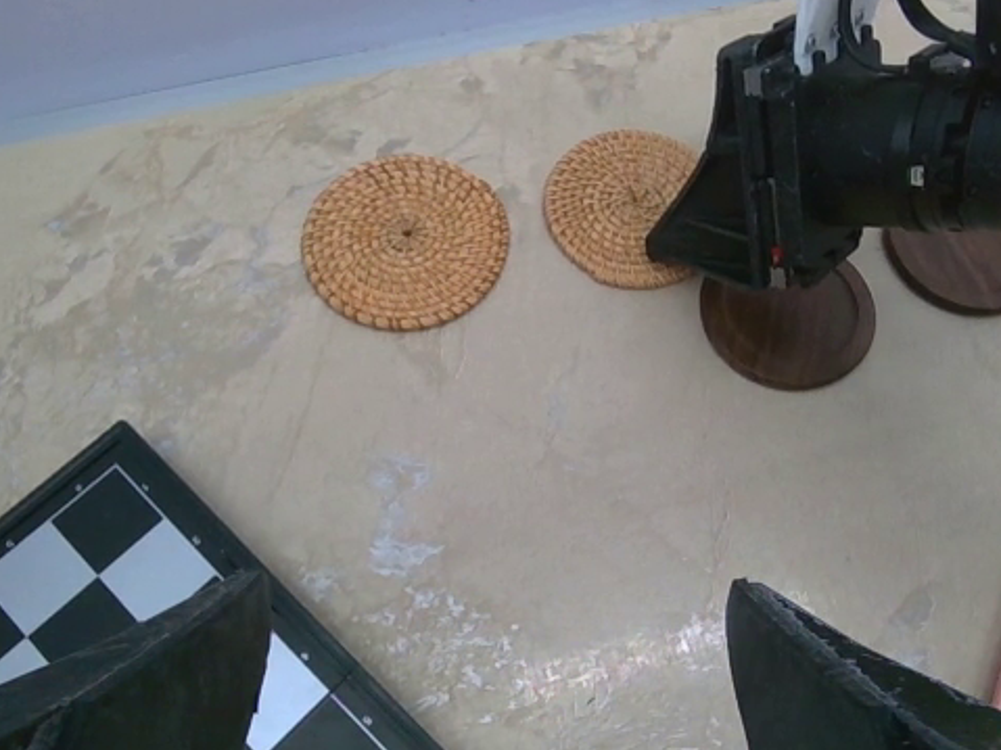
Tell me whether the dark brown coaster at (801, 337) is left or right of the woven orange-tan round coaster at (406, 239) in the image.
right
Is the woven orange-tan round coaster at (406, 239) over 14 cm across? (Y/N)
N
